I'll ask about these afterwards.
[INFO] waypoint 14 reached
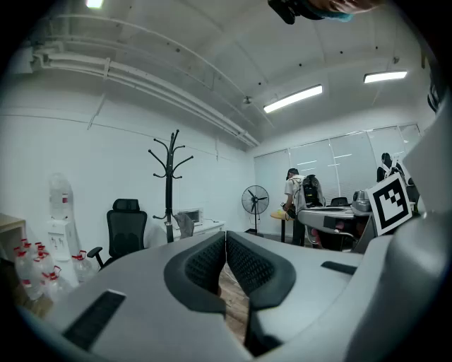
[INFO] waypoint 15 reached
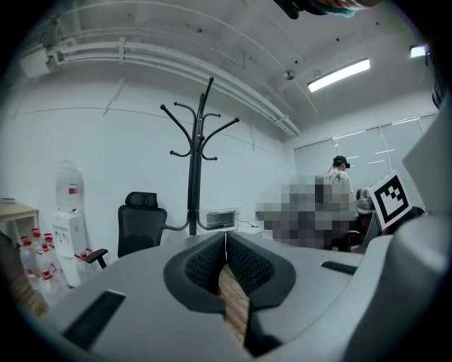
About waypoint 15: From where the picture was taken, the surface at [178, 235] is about 1.25 m away.
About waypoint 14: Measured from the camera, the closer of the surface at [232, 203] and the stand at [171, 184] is the stand at [171, 184].
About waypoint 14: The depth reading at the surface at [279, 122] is 2.91 m.
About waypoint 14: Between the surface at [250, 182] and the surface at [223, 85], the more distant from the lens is the surface at [250, 182].
